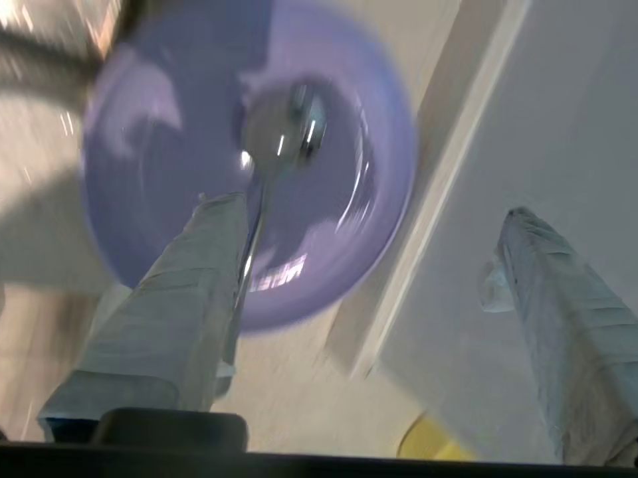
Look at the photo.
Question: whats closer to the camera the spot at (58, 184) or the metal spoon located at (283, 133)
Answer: the spot at (58, 184)

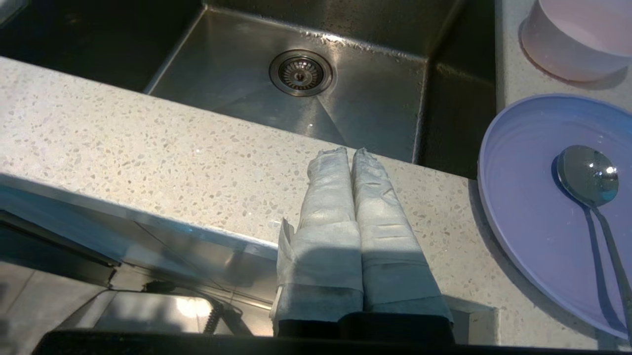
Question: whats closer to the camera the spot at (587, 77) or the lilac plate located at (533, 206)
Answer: the lilac plate located at (533, 206)

